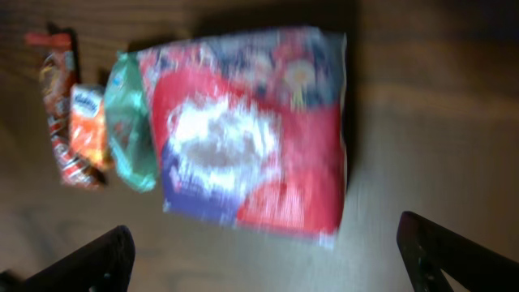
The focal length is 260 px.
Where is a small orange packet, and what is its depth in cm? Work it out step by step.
Pixel: (89, 134)
Opposite edges: (83, 84), (92, 165)
Size in pixels = sqrt((92 - 83)^2 + (165 - 84)^2) = 81 px
True size: about 7.9 cm
Depth = focal length * true size / size in pixels = 260 * 7.9 / 81 = 25.4 cm
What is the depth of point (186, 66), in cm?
15.4
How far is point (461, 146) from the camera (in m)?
0.156
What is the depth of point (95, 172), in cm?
30.3
